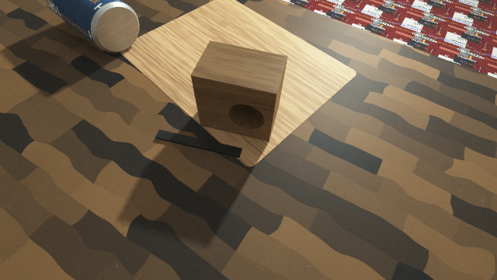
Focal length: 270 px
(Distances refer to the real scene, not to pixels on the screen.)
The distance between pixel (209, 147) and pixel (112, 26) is 8.0 in.
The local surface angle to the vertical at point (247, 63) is 90°.
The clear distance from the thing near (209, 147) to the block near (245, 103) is 0.7 in.
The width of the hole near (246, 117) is 1.5 in.
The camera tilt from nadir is 34°.
